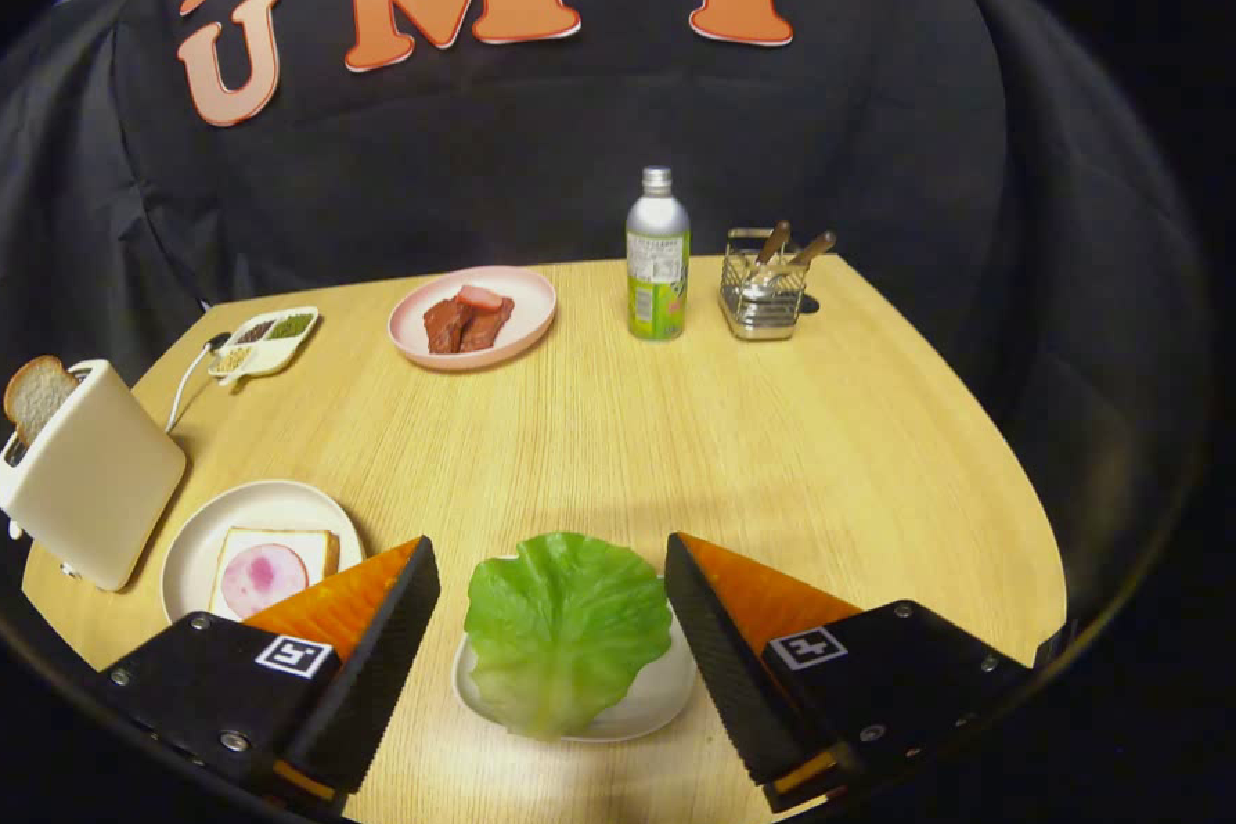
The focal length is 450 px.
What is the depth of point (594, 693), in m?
0.136
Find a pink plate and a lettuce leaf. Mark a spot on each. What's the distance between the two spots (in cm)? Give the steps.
Pink plate: pixel (511, 281), depth ≈ 58.6 cm
Lettuce leaf: pixel (566, 621), depth ≈ 16.0 cm
Difference across the image ≈ 24.9 cm
Depth difference = 58.6 − 16.0 = 42.6 cm
Straight-line distance = √(difference across the image² + depth difference²) = √(24.9² + 42.6²) = 49.3 cm
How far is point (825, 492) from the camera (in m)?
0.281
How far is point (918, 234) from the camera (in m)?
0.563
